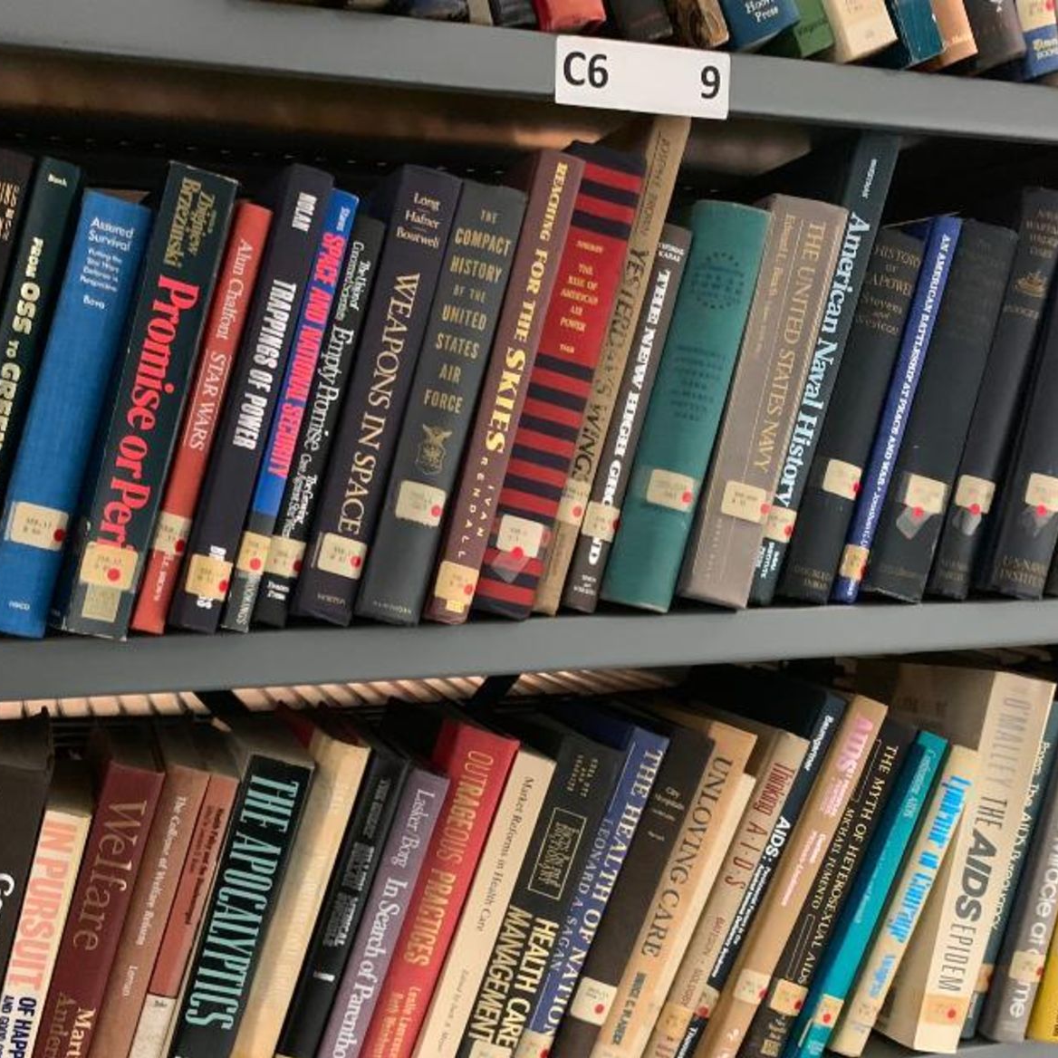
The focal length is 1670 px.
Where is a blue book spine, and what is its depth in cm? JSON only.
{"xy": [64, 416], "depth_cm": 78.5}
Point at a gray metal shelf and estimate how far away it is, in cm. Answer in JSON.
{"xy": [408, 656], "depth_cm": 85.6}
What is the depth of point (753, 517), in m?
0.91
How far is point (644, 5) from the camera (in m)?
0.83
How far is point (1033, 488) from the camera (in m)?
0.96
